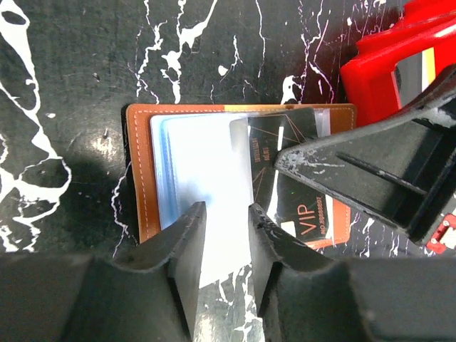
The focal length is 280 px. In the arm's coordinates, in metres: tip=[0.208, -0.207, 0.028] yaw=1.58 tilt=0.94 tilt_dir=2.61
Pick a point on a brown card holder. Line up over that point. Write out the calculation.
Brown card holder: at (140, 114)
Where the gripper would land: (212, 205)
Error right in the picture ≈ -0.040 m
Error up in the picture ≈ 0.049 m
Picture right, in the arm's axes = (cos(yaw), sin(yaw)) = (cos(1.58), sin(1.58)) = (-0.009, 1.000)
Picture up, in the arm's axes = (-sin(yaw), cos(yaw)) = (-1.000, -0.009)
Move = error right × picture right + error up × picture up = -0.040 × (-0.009, 1.000) + 0.049 × (-1.000, -0.009) = (-0.049, -0.040) m
New position = tip + move = (0.208, -0.207) + (-0.049, -0.040) = (0.159, -0.247) m
Distance to move = √((-0.049)² + (-0.040)²) = 0.063 m
Lined up before the move (within 0.02 m)? 0.063 ≥ 0.02, so no
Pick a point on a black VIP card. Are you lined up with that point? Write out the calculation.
Black VIP card: at (292, 203)
Where the gripper would land: (212, 205)
Error right in the picture ≈ 0.050 m
Error up in the picture ≈ -0.001 m
Picture right, in the arm's axes = (cos(yaw), sin(yaw)) = (cos(1.58), sin(1.58)) = (-0.009, 1.000)
Picture up, in the arm's axes = (-sin(yaw), cos(yaw)) = (-1.000, -0.009)
Move = error right × picture right + error up × picture up = 0.050 × (-0.009, 1.000) + (-0.001) × (-1.000, -0.009) = (0.001, 0.050) m
New position = tip + move = (0.208, -0.207) + (0.001, 0.050) = (0.209, -0.157) m
Distance to move = √(0.001² + 0.050²) = 0.050 m
Lined up (within 0.02 m)? 0.050 ≥ 0.02, so no
